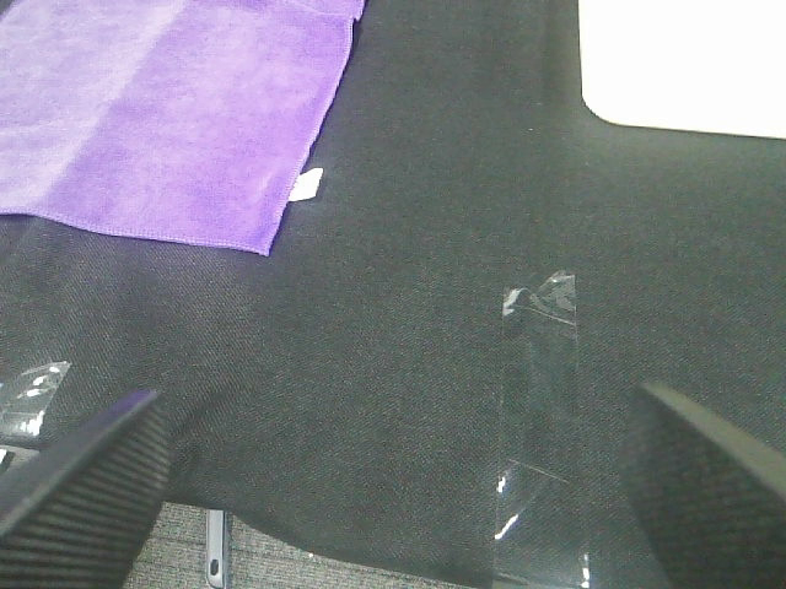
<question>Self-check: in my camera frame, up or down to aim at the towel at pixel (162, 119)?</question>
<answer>Up</answer>
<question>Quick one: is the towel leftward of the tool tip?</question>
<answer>Yes</answer>
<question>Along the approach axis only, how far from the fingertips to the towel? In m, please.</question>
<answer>0.398 m</answer>
